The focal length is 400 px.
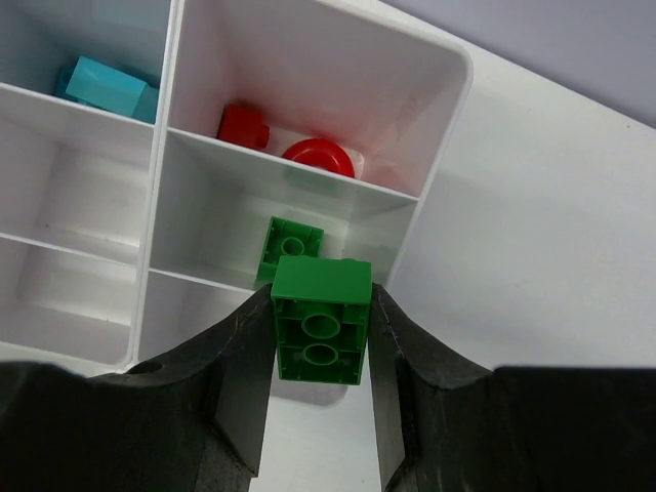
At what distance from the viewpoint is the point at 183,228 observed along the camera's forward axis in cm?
18.5

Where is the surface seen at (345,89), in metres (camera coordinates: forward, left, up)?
(0.177, -0.004, 0.068)

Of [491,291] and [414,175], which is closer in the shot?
[414,175]

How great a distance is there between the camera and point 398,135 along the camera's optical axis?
19.6 centimetres

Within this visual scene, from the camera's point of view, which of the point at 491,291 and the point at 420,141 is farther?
the point at 491,291

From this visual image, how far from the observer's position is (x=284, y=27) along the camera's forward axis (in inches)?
5.54

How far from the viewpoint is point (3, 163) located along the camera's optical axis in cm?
19.6

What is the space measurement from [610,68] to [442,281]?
0.180m

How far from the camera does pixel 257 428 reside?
4.26 inches

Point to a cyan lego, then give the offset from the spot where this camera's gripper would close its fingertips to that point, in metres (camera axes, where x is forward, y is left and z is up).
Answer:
[103, 87], offset (0.036, 0.103, 0.091)

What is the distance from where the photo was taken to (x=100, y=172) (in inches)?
9.37

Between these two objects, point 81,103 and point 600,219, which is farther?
point 600,219

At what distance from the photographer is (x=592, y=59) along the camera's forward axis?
0.261m

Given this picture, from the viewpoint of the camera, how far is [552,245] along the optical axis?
0.284 meters

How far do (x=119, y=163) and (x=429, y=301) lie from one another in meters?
0.213

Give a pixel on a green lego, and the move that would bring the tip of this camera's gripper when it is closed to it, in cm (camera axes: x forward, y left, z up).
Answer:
(321, 320), offset (-0.8, 0.0, -0.8)

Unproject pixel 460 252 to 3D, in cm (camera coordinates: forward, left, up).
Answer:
(27.3, -8.5, -0.6)

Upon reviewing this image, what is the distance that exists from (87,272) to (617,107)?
1.242 ft

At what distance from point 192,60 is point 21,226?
13.5cm
